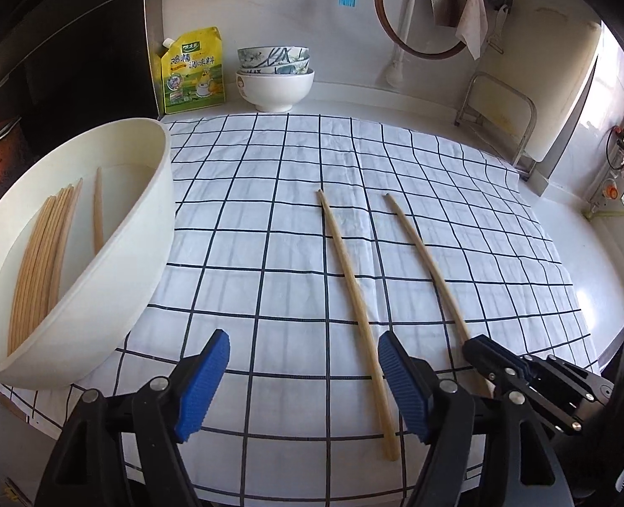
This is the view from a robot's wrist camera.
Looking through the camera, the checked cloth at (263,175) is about 27 cm away.
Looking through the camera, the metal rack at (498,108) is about 37 cm away.
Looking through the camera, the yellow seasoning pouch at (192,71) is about 37 cm away.
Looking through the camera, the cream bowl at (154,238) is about 14 cm away.
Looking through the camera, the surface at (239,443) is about 11 cm away.
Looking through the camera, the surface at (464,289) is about 20 cm away.
